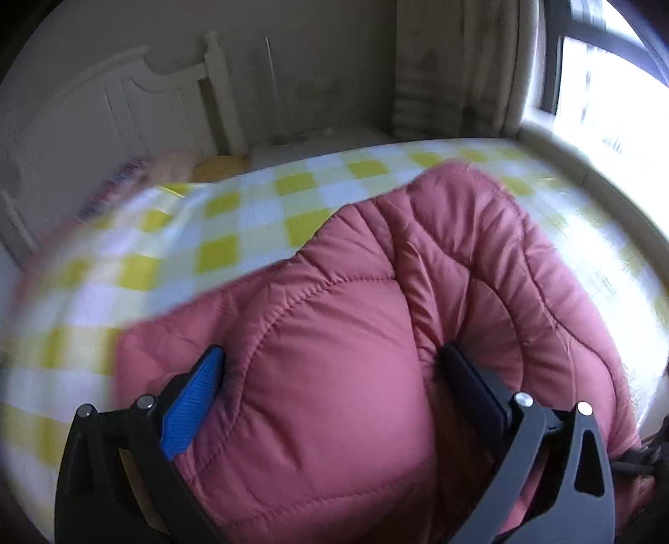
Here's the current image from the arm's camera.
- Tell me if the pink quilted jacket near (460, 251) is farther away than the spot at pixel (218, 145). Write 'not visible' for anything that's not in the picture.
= Nope.
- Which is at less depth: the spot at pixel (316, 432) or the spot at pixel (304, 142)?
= spot at pixel (316, 432)
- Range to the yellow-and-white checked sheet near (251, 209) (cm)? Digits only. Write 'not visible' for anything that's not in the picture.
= 33.1
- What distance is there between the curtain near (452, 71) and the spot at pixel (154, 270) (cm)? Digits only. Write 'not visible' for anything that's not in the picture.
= 94.2
